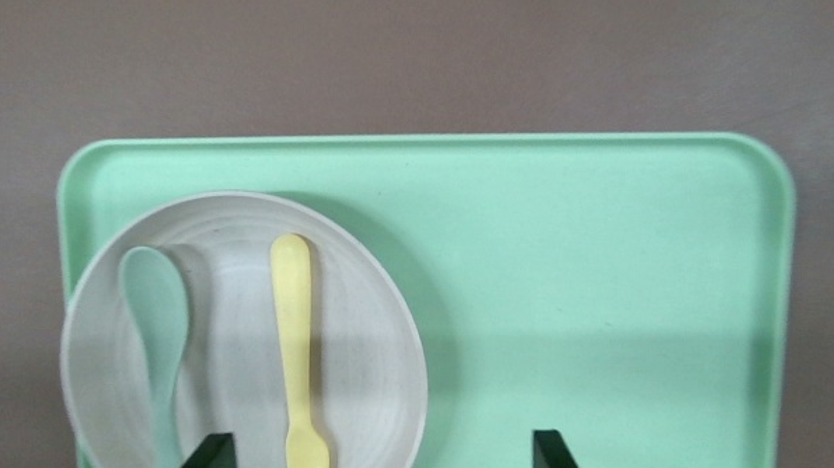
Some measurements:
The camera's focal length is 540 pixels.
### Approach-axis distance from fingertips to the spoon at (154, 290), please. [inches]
5.2 inches

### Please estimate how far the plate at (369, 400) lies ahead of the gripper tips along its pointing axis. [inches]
5.0 inches

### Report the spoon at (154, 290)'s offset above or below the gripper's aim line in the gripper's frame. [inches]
up by 0.9 inches

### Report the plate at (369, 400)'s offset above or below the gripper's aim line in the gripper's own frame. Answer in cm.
down by 3.8 centimetres

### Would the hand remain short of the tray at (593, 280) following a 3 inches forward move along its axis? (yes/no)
yes

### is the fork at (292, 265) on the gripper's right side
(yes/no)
no

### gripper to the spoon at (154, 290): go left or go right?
left

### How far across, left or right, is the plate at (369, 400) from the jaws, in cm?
left by 1.6 centimetres

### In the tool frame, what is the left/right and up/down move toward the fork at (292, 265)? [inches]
left by 2.2 inches / up by 1.4 inches

